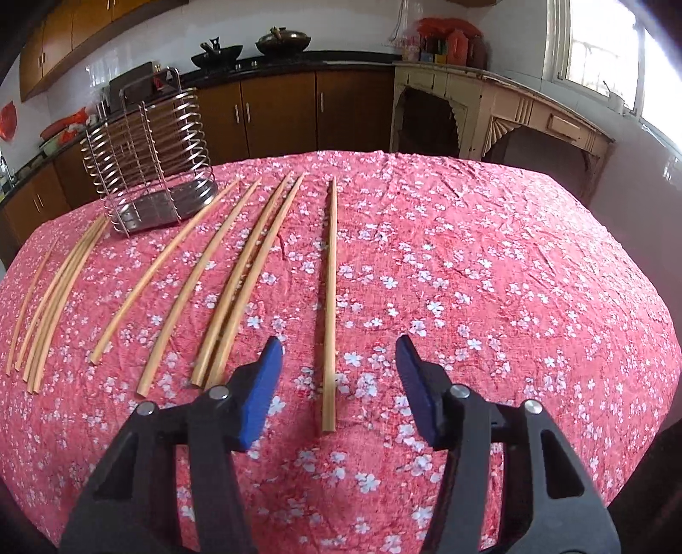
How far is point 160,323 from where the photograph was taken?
0.510 ft

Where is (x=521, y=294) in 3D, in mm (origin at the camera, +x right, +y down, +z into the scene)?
(150, 14, 180)

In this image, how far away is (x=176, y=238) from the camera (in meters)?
0.211

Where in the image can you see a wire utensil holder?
(147, 158)

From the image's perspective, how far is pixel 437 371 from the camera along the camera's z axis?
0.089 metres

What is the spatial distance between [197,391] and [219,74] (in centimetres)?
156.1

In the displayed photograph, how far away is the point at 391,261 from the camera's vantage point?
0.661 ft

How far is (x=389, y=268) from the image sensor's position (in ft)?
0.644

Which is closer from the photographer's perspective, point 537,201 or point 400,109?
point 537,201

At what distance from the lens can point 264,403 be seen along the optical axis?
0.086m

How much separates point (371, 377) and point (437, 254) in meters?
0.121

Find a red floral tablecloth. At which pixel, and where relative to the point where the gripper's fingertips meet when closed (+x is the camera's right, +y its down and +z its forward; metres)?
(490, 273), offset (0.126, -0.040, 0.067)

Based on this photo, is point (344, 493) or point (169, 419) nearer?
point (169, 419)

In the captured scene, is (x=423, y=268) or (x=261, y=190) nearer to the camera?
(x=423, y=268)

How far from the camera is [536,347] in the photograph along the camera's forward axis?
145mm

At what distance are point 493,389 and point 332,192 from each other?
23.3cm

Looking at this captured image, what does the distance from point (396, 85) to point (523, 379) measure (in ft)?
4.436

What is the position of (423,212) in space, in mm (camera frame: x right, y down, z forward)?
(86, -67, 256)

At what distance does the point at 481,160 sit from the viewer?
0.620m
